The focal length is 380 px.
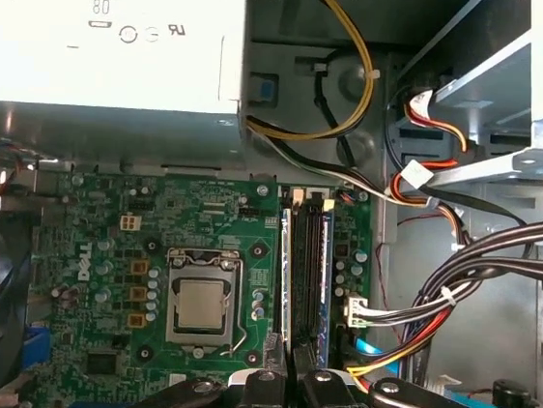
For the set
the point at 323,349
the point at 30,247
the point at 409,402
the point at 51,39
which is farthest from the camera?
the point at 323,349

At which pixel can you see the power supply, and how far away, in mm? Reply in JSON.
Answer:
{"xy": [101, 31], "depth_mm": 134}

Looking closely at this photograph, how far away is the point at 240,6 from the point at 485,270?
0.19 metres

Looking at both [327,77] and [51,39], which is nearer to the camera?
[51,39]

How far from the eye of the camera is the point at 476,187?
23.6cm

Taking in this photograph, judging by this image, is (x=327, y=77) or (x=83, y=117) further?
(x=327, y=77)

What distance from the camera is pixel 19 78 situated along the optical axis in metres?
0.13

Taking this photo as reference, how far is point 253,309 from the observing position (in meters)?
0.27

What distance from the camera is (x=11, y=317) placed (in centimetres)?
20.7

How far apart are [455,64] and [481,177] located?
72 millimetres

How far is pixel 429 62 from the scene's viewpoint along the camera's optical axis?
0.24 m

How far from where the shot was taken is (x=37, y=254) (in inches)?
10.49

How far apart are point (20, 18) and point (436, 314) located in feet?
0.81

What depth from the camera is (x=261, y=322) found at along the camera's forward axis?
272 millimetres

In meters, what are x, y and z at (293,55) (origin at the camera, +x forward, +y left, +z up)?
(0.294, -0.017, 0.115)

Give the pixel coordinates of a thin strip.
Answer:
(288, 282)

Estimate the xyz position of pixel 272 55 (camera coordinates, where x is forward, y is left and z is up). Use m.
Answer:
(0.294, -0.001, 0.114)

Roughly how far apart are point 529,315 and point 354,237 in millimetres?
161

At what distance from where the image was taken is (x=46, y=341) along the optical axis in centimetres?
26.0
